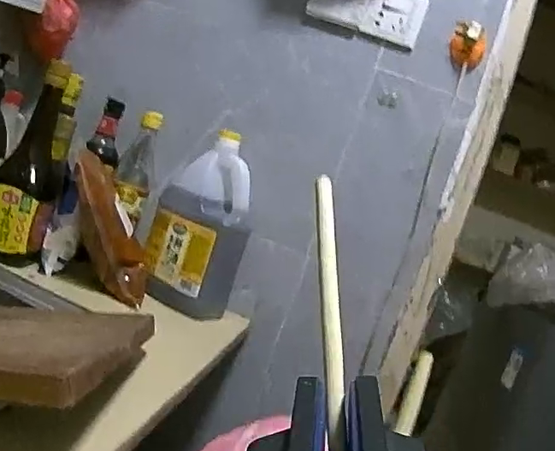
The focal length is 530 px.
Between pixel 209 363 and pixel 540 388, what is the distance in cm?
84.8

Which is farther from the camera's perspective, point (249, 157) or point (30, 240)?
point (249, 157)

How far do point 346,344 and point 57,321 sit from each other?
453mm

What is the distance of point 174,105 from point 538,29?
1.776 m

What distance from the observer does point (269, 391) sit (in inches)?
30.91

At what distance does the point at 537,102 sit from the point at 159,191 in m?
1.720

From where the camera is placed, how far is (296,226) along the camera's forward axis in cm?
76.9

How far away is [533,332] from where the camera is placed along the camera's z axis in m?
1.116

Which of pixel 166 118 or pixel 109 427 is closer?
pixel 109 427

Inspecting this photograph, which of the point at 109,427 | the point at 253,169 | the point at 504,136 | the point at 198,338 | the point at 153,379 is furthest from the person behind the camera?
the point at 504,136

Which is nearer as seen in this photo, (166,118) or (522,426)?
(166,118)

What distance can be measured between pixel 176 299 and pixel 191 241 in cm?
8.1

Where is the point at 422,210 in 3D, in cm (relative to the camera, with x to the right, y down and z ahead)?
(20.9, -2.4, 74.4)

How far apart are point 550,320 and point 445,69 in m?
0.690

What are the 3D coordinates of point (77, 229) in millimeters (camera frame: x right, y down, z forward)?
(-269, 3, 669)

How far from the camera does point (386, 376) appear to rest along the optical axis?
2.502ft

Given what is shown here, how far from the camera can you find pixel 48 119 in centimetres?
63.2

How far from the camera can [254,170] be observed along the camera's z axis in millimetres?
775

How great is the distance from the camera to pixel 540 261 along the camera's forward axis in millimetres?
1217

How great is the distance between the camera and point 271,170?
2.531 feet

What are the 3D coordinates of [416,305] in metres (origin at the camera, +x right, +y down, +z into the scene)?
(0.206, 0.117, 0.753)

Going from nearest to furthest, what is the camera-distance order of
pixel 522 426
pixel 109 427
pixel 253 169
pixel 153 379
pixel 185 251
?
1. pixel 109 427
2. pixel 153 379
3. pixel 185 251
4. pixel 253 169
5. pixel 522 426

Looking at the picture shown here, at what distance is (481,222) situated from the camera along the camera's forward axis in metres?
1.984
